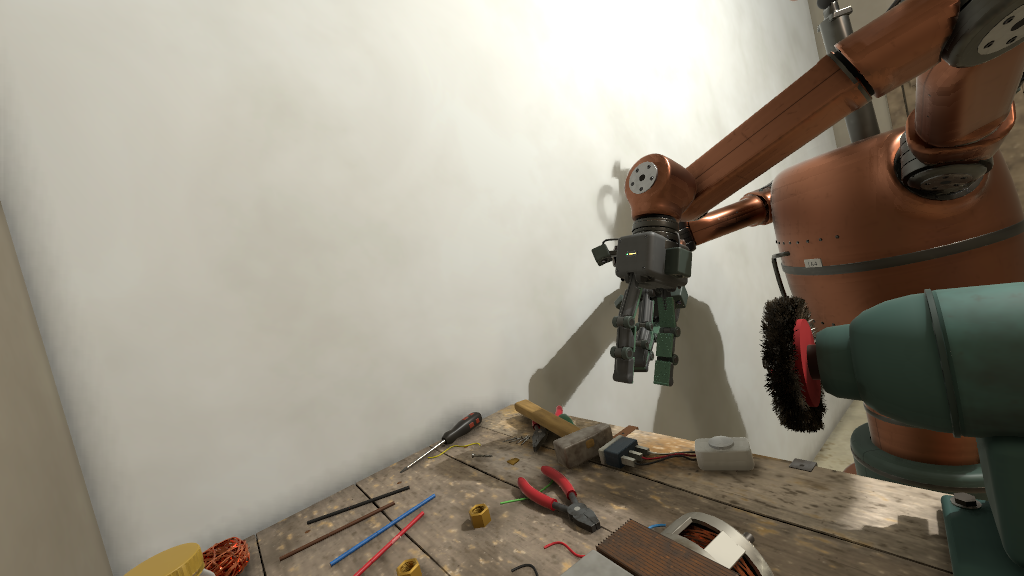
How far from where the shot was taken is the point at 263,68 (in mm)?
691

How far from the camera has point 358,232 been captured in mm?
757

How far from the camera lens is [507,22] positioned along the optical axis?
104.0cm

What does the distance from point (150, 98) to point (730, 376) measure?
176.1cm

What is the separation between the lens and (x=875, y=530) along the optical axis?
35.6 cm

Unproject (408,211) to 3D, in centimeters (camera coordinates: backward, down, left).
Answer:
(-82.2, -15.5, 21.0)

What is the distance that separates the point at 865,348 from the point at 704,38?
1.842m

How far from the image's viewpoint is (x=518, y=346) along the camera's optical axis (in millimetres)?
952

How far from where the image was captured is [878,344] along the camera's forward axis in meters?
0.311

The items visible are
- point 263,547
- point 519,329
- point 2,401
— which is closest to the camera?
point 2,401

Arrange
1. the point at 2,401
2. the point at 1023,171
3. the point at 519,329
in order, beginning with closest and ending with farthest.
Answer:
the point at 2,401 < the point at 519,329 < the point at 1023,171

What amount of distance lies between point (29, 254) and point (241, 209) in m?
0.238

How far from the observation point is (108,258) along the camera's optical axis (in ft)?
1.811

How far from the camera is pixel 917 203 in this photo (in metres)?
0.733

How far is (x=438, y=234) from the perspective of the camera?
0.857 meters

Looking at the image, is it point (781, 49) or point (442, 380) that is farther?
point (781, 49)

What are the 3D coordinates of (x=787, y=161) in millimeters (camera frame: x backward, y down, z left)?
(-2133, -665, -1448)

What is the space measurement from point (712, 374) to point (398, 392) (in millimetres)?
1167

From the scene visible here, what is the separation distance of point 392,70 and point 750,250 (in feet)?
5.245

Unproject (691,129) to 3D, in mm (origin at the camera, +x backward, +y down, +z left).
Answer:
(-1555, -607, -688)

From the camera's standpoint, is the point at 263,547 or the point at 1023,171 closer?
the point at 263,547

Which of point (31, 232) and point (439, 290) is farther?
point (439, 290)

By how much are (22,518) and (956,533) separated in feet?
2.562
